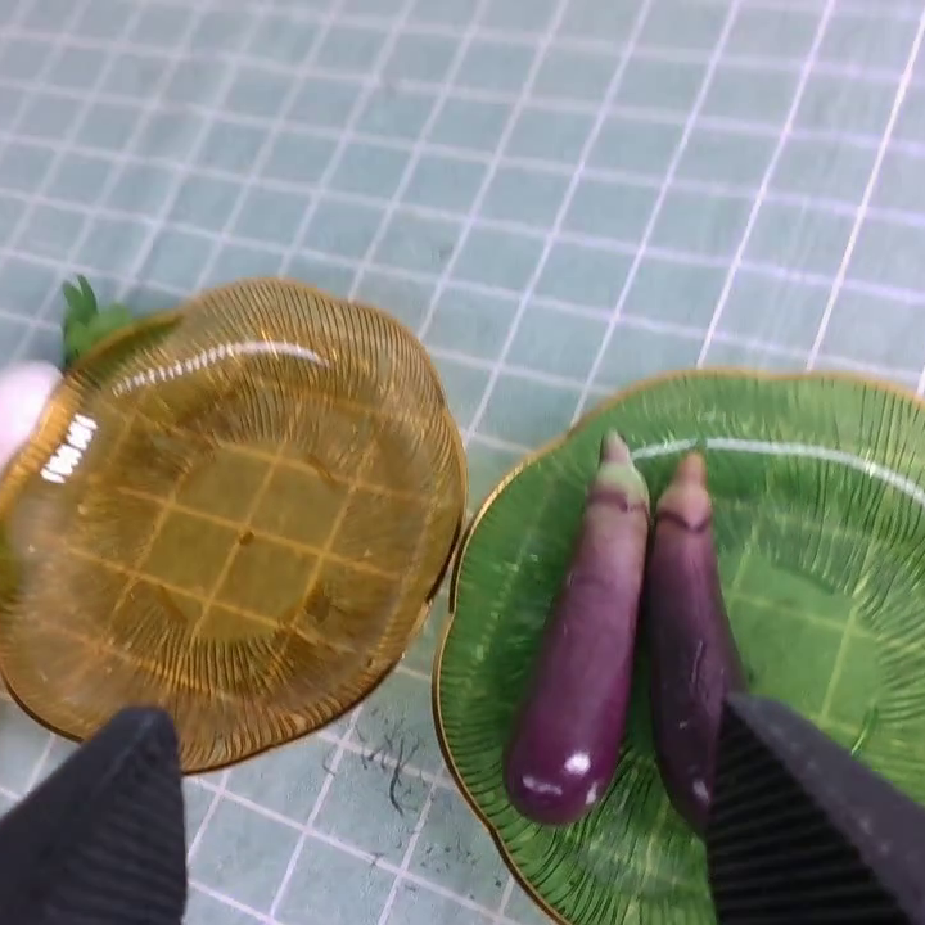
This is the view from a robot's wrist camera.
1. Which side of the image, right or left, is nearer to the green plate located at [912, 612]? Answer in JSON.
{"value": "right"}
2. To set a sponge in the same half of the image as the part of the green plate located at [912, 612], should the robot put it in the left or right half? Answer in JSON.
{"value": "right"}
3. Suppose the amber plate located at [228, 502] gets bumped rightward in the photo. Does that move it toward the centre? Answer in JSON.
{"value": "yes"}
